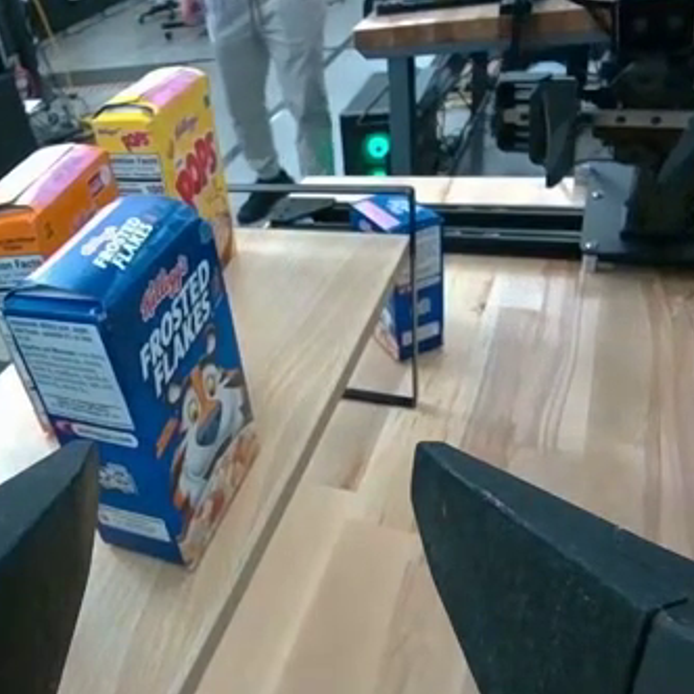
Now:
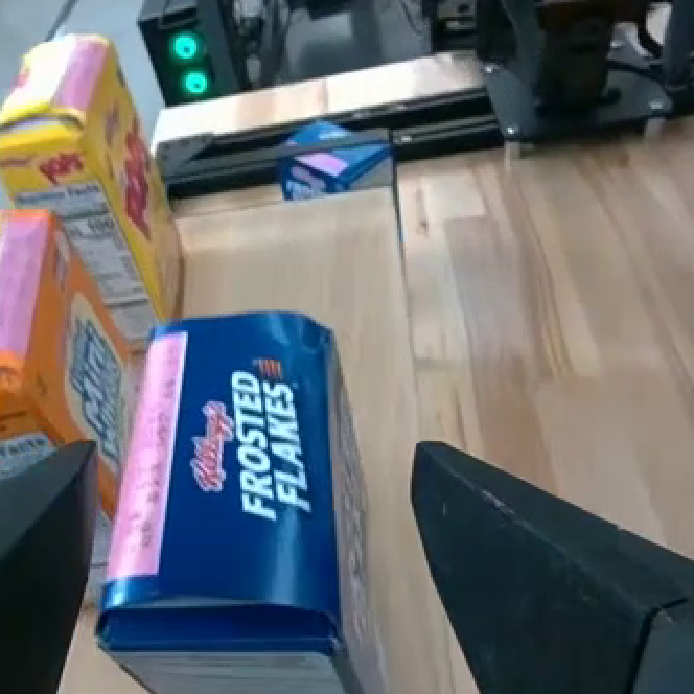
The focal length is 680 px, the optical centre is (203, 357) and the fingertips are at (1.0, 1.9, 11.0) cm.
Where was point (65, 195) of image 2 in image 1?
[135, 162]
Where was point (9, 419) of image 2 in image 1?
[24, 241]
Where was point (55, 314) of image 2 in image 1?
[79, 204]
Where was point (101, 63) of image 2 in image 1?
[188, 85]
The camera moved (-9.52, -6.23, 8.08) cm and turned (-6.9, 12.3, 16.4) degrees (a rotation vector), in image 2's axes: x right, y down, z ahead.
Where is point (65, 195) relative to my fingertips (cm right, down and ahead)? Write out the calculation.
In image 1: (135, 162)
Lens distortion: small
Corrected for the turn = (135, 162) rotated by (6.9, -12.3, -16.4) degrees = (-94, 109)
Parallax in x = -94 - 65 = -159 px
Pixels from centre = -94 - 203 = -297 px
Depth = (focal length * move right - pixels from centre * move ahead) / parallax = (680 * (-9.52) - (-297) * 8.08) / (-159) = (-6473.6 - (-2399.76)) / (-159) = -4073.84 / (-159) = 25.6 cm
Right of the camera = (x - centre x) * depth / focal length = (65 - 203) * 25.6 / 680 = -5.2 cm
Down from the camera = (y - centre y) * depth / focal length = (195 - 357) * 25.6 / 680 = -6.1 cm
From the fingertips = (right, down, depth) - fingertips = (-5.2, -6.1, 25.6) - (1.0, 1.9, 11.0) = (-6.2, -8.0, 14.6) cm
Between the fingers? no
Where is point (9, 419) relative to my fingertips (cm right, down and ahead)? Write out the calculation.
In image 1: (24, 241)
Lens distortion: small
Corrected for the turn = (24, 241) rotated by (6.9, -12.3, -16.4) degrees = (-191, 226)
Parallax in x = -191 - 9 = -200 px
Pixels from centre = -191 - 203 = -394 px
Depth = (focal length * move right - pixels from centre * move ahead) / parallax = (680 * (-9.52) - (-394) * 8.08) / (-200) = (-6473.6 - (-3183.52)) / (-200) = -3290.08 / (-200) = 16.5 cm
Right of the camera = (x - centre x) * depth / focal length = (9 - 203) * 16.5 / 680 = -4.7 cm
Down from the camera = (y - centre y) * depth / focal length = (419 - 357) * 16.5 / 680 = 1.5 cm
From the fingertips = (right, down, depth) - fingertips = (-4.7, 1.5, 16.5) - (1.0, 1.9, 11.0) = (-5.7, -0.4, 5.5) cm
Between the fingers? no
